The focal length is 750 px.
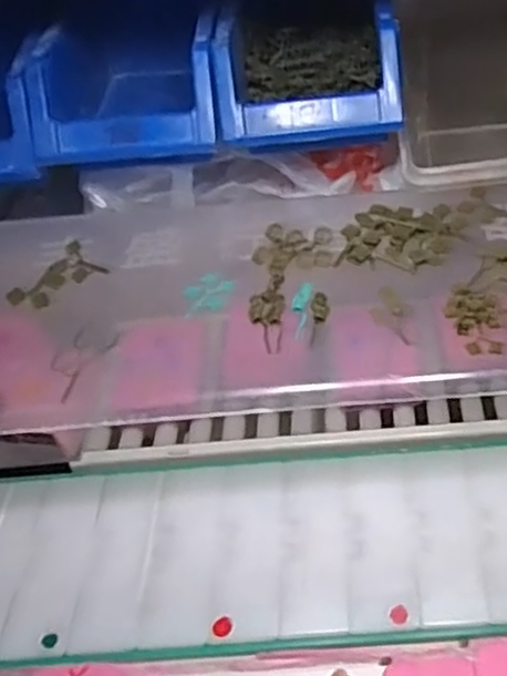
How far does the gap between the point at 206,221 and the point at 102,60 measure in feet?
0.730

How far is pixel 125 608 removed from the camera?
44.2cm

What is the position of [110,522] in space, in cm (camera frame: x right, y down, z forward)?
(-8.4, 11.3, 48.5)

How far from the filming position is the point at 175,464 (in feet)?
1.673

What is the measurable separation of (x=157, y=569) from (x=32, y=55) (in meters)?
0.353

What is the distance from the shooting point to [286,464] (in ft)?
1.613

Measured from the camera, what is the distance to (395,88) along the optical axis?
1.627 ft

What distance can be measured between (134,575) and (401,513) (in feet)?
0.521

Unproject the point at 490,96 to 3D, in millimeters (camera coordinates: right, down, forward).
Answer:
(227, -230, 686)

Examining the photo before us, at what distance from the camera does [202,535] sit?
1.514 feet

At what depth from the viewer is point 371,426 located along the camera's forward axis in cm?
50.9

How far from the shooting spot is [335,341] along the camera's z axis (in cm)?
53.7

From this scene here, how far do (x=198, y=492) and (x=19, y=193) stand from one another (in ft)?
1.231

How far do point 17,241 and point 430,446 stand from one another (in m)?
0.308

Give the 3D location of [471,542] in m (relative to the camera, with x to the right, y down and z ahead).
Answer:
(0.127, 0.118, 0.423)

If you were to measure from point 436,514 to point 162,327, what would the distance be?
247 millimetres

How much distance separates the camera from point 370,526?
0.444 meters

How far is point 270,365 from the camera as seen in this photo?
0.537 meters
